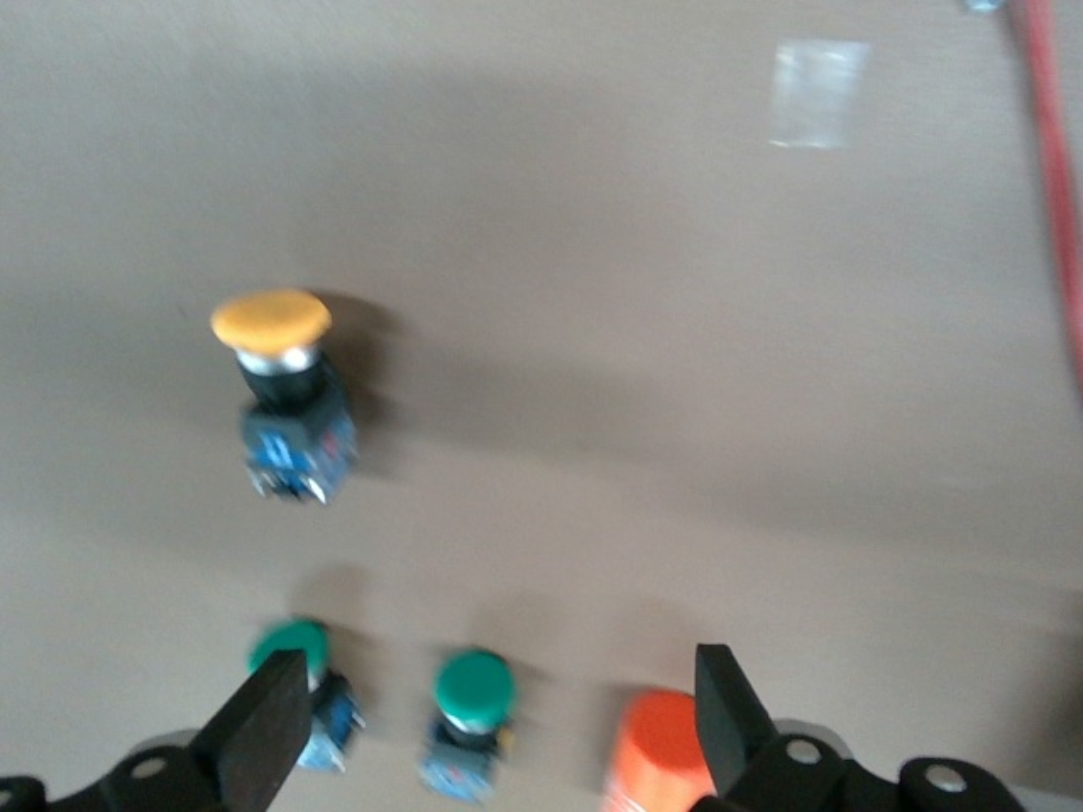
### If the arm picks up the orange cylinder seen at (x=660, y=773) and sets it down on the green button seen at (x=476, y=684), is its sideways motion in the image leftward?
yes

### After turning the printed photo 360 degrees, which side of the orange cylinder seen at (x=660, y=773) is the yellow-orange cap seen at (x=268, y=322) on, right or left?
left

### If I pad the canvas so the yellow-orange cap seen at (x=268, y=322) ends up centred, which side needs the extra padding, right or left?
left

